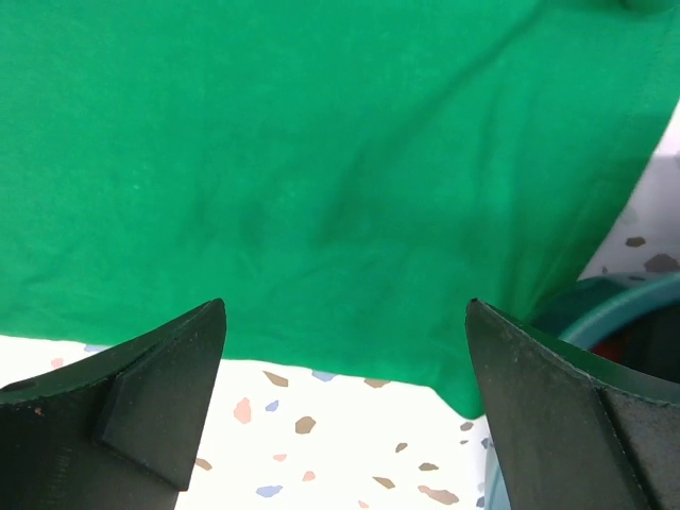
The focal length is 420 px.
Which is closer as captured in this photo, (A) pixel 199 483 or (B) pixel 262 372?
(B) pixel 262 372

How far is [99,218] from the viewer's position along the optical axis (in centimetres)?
21.7

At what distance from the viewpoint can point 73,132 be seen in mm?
203

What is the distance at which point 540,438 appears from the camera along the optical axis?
9.3cm

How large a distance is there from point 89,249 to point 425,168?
182 millimetres

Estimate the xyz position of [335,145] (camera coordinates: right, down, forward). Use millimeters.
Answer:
(-7, -58, 206)

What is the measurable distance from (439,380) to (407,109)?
15.4 centimetres

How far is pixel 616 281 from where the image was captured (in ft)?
0.630

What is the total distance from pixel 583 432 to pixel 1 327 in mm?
292

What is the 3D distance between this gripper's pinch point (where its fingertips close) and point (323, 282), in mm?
81

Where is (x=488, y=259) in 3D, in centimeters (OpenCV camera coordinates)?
(7.5, -0.1, 22.5)

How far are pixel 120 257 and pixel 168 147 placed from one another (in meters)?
0.067

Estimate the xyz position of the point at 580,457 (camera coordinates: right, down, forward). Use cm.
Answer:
(4.3, 3.6, 7.7)

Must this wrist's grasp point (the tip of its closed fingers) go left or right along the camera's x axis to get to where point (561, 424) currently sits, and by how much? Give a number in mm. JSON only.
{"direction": "right", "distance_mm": 44}

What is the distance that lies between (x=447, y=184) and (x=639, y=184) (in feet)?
0.324

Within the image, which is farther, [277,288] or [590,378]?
[277,288]

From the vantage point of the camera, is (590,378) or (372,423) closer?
(590,378)

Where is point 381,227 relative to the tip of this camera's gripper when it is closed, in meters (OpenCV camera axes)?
(0.019, -0.036, 0.071)

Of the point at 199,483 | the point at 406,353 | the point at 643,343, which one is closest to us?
the point at 643,343

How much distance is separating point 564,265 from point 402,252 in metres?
0.089

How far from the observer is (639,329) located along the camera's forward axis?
159 millimetres

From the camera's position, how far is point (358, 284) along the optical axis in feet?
0.754

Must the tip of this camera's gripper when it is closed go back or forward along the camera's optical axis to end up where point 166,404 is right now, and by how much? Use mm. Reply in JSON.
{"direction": "back", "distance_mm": 48}

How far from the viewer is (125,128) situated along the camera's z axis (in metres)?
0.202

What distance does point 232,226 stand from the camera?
0.219 metres

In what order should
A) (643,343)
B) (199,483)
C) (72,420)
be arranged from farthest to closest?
(199,483) → (643,343) → (72,420)

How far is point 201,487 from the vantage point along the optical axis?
0.917ft
